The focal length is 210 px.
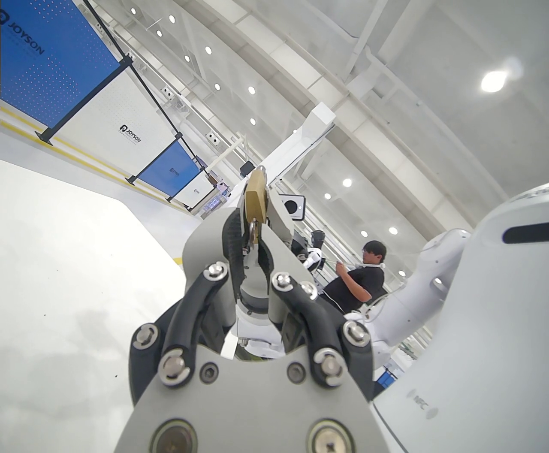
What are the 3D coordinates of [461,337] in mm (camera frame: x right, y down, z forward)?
(225, 122, 211)

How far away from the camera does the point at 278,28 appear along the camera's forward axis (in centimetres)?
542.8

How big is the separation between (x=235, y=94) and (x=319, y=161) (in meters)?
3.667

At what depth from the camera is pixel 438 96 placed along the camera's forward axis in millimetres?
4613

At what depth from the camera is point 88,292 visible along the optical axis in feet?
1.000

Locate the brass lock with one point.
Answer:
(257, 197)

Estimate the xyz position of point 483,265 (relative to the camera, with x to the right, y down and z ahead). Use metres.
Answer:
(0.279, 0.046, 0.236)

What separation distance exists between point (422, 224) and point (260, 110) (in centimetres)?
634.7

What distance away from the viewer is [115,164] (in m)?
2.727

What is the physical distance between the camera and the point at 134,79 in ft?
6.598

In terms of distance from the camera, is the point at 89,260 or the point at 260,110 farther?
the point at 260,110

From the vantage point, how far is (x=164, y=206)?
3607 mm

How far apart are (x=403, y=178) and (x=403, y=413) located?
6825 millimetres

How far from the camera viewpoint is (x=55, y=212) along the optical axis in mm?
364

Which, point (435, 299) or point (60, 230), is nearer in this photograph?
point (60, 230)

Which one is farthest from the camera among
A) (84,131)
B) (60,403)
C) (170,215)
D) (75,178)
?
(170,215)

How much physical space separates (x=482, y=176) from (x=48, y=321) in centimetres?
774.1

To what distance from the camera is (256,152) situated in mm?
7282
